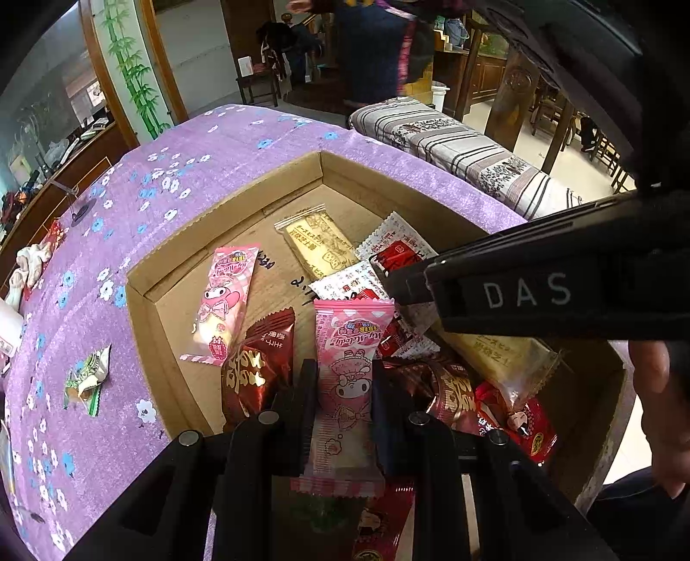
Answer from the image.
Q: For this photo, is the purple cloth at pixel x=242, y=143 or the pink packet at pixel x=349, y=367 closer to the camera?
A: That would be the pink packet.
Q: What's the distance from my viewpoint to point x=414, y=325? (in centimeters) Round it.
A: Approximately 14 cm.
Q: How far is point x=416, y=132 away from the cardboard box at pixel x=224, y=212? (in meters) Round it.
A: Approximately 0.61 m.
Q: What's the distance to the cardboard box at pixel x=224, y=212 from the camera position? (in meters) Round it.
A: Around 0.19 m.
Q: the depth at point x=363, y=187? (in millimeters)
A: Roughly 208 mm from the viewpoint.
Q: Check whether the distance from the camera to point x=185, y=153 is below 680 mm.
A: Yes.
